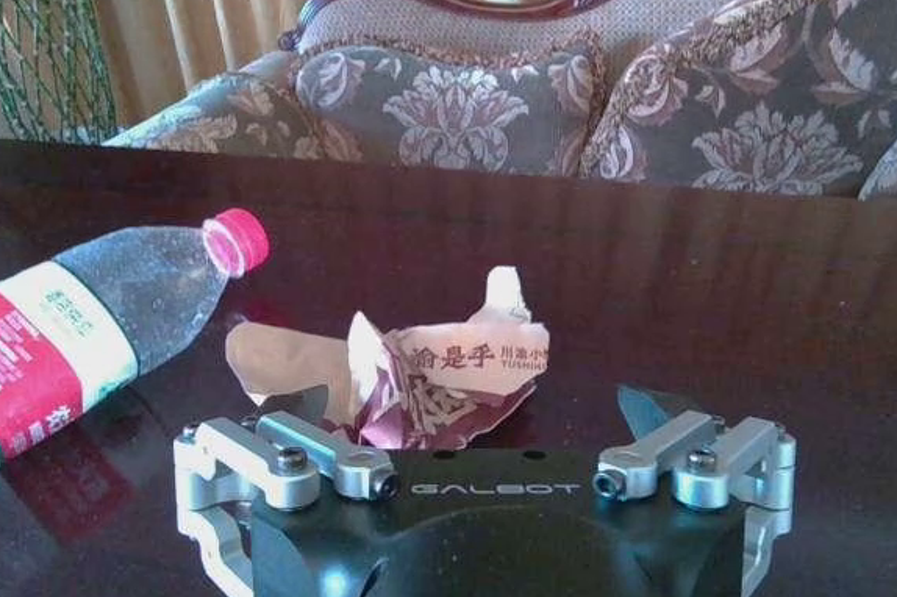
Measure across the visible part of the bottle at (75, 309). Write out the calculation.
Physical span ≈ 5.8 cm
Edge pixels: (47, 262), (121, 384)
Span in the image = √((121 - 47)² + (384 - 262)²) = 143 px
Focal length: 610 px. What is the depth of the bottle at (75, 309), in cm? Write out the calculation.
Depth = focal length × physical span / span in the image = 610 × 5.8 / 143 = 24.7 cm
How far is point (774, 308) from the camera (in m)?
0.302
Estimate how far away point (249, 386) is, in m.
0.263
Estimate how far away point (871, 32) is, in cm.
109.6
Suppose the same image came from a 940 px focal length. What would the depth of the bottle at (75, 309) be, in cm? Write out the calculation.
Depth = focal length × physical span / span in the image = 940 × 5.8 / 143 = 38.1 cm
